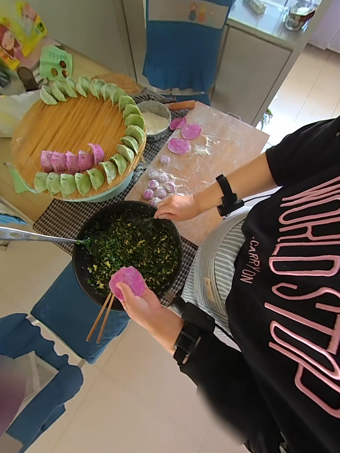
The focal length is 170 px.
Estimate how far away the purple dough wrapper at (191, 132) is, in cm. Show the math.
Edge pixels: (180, 132), (201, 132)
Actual size ~ 8.6 cm
Apparent size = 201 - 180 = 21 px
Distance from the camera = focal length * actual size / apparent size = 170 * 8.6 / 21 = 69.6 cm
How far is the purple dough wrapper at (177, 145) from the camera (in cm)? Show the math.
Edge pixels: (167, 146), (190, 146)
Actual size ~ 9.5 cm
Apparent size = 190 - 167 = 23 px
Distance from the camera = focal length * actual size / apparent size = 170 * 9.5 / 23 = 70.2 cm
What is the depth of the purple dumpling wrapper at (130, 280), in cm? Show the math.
Edge pixels: (120, 269), (141, 296)
Actual size ~ 9.0 cm
Apparent size = sqrt((141 - 120)**2 + (296 - 269)**2) = 34 px
Distance from the camera = focal length * actual size / apparent size = 170 * 9.0 / 34 = 45.0 cm
